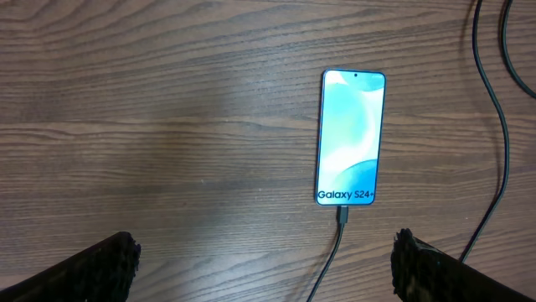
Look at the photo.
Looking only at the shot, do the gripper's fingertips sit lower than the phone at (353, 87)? yes
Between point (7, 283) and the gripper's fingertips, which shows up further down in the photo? point (7, 283)
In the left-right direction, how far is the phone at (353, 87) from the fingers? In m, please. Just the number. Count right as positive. 0.095
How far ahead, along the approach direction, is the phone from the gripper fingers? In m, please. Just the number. 0.238
